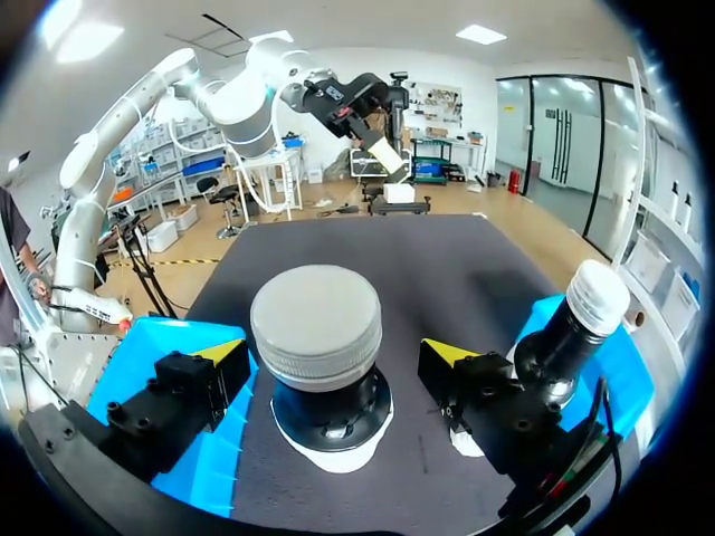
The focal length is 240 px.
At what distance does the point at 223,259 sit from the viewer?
459mm

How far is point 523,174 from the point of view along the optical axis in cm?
307.1

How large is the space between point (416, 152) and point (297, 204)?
226.5 cm

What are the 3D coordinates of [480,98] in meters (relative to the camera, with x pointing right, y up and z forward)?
(2.586, 3.074, 3.112)

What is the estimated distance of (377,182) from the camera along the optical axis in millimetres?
3247

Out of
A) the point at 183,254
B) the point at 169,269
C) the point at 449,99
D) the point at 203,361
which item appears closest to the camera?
the point at 203,361

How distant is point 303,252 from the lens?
0.468m

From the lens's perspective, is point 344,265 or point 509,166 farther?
point 509,166

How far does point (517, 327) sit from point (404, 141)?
3.370 metres

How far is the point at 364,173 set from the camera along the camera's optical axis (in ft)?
10.687

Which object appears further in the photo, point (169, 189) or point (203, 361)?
point (169, 189)

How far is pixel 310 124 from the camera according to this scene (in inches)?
136.71

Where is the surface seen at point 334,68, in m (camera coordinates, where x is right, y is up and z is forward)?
(-0.157, 3.188, 2.948)

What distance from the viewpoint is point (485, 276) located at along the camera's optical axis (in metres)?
0.379

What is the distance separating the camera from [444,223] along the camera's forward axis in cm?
56.2

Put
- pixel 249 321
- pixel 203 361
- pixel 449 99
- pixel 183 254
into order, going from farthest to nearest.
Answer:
pixel 449 99 > pixel 183 254 > pixel 249 321 > pixel 203 361

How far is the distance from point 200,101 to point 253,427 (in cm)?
61.8

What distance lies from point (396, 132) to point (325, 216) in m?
1.174

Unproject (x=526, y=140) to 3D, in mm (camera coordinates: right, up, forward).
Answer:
(3139, 2083, 2742)

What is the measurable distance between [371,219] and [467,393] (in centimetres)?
55.1

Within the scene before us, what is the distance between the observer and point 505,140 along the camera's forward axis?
10.788ft

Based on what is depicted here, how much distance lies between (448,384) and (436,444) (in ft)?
0.566
